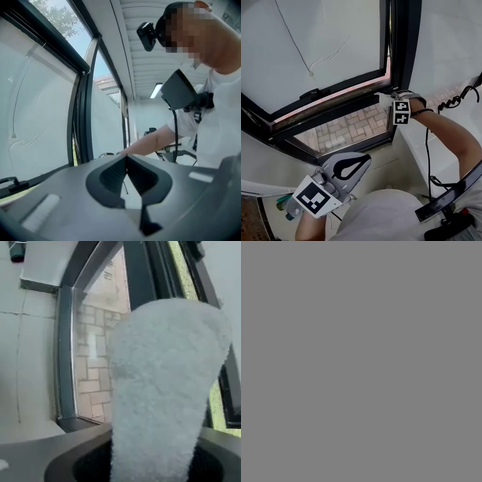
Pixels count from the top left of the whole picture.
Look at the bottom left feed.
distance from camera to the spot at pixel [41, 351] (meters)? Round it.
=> The distance between the lens and the spot at pixel [41, 351] is 0.92 m.
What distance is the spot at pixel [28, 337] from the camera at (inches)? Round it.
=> Along the camera's viewing axis, the spot at pixel [28, 337] is 35 in out.
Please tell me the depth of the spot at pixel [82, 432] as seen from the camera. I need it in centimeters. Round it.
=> The camera is separated from the spot at pixel [82, 432] by 9 cm.
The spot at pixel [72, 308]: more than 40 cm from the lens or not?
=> yep
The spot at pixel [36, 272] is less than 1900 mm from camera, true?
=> yep
